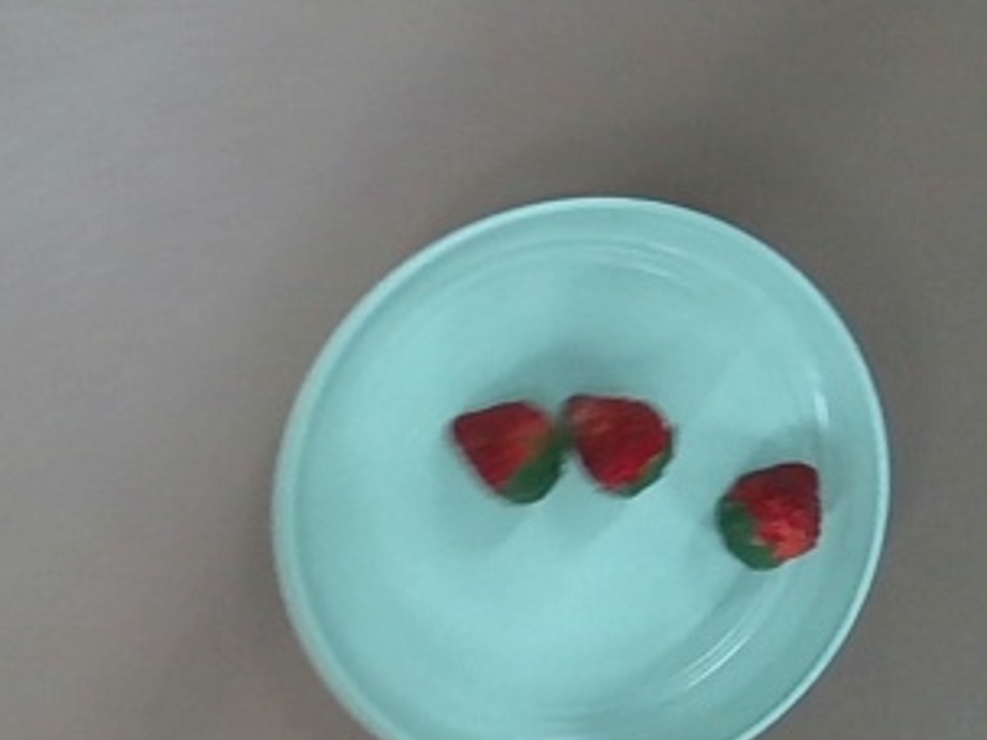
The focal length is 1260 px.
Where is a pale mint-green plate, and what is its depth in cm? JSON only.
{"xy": [569, 647], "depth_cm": 43.4}
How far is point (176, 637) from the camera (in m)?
0.43
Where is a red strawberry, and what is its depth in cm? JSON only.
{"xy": [621, 436], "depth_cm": 40.0}
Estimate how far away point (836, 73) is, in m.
0.41
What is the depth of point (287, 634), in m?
0.43
